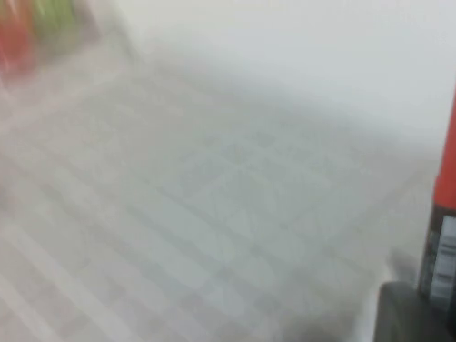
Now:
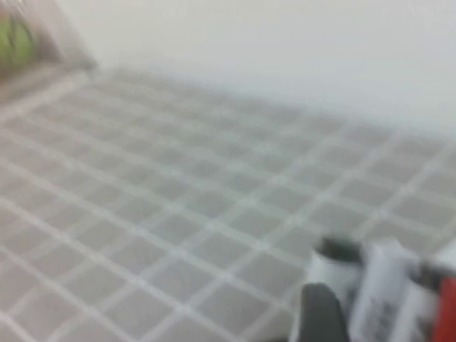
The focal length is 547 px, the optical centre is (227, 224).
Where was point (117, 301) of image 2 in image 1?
[177, 310]
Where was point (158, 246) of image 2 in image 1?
[210, 266]
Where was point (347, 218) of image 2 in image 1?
[374, 259]
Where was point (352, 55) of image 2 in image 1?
[388, 118]
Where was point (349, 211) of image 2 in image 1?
[375, 253]
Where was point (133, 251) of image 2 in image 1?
[188, 269]
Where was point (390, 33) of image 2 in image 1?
[422, 106]
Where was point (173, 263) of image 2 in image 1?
[224, 282]
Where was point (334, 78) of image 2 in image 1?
[370, 136]
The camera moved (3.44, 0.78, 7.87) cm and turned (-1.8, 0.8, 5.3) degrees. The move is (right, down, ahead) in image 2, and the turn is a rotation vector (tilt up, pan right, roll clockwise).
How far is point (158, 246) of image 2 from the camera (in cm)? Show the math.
Match in image 1: (210, 266)
Lens distortion: small
With the camera's turn undone = (210, 266) rotated by (1.8, -0.8, -5.3) degrees = (206, 251)
Shift in x = 206 - 158 = 48 px
Pixels from centre = 206 - 227 = -21 px
Depth = (focal length × move right - pixels from centre × move ahead) / shift = (547 × 3.44 - (-21) × 7.87) / 48 = (1881.68 - (-165.27)) / 48 = 2046.95 / 48 = 42.6 cm
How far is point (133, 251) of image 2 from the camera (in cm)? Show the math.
Match in image 1: (188, 269)
Lens distortion: small
With the camera's turn undone = (188, 269) rotated by (1.8, -0.8, -5.3) degrees = (184, 256)
Shift in x = 184 - 133 = 51 px
Pixels from centre = 184 - 227 = -43 px
Depth = (focal length × move right - pixels from centre × move ahead) / shift = (547 × 3.44 - (-43) × 7.87) / 51 = (1881.68 - (-338.41)) / 51 = 2220.09 / 51 = 43.5 cm
